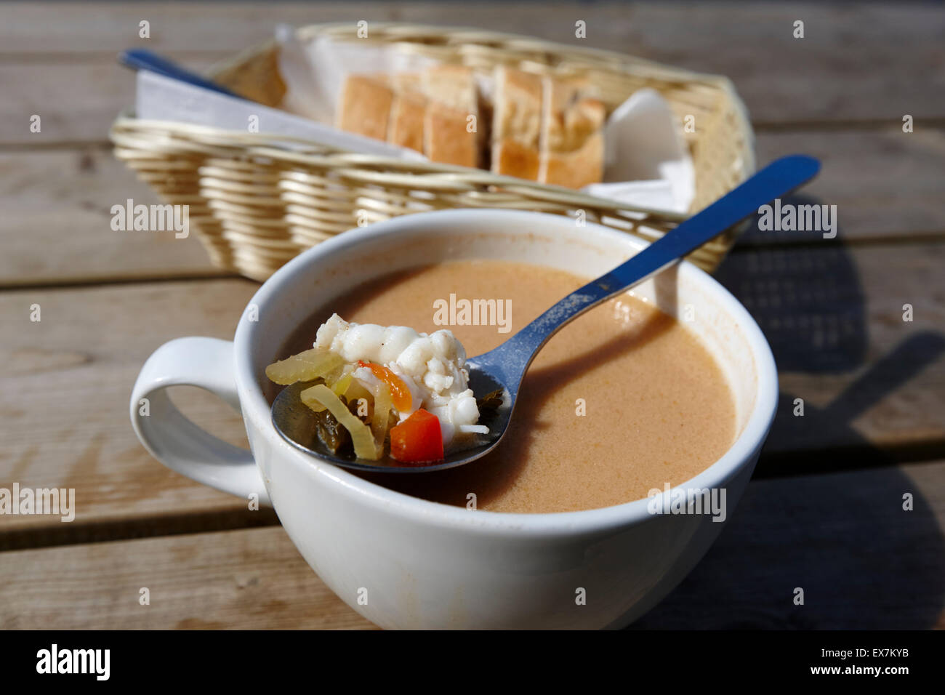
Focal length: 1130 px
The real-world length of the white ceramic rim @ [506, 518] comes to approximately 0.121 metres.
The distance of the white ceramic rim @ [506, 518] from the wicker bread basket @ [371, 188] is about 0.169 metres.
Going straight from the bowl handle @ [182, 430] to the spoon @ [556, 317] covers 0.104 metres.
